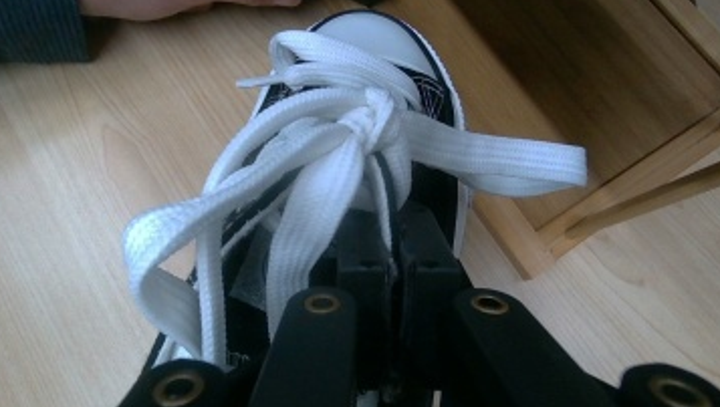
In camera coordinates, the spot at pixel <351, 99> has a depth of 110 mm.
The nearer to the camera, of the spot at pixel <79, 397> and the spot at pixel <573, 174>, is the spot at pixel <573, 174>.
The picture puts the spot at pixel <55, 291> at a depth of 238 mm.
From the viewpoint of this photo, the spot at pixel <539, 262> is 265 mm away.
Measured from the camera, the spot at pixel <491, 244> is 274 mm away.
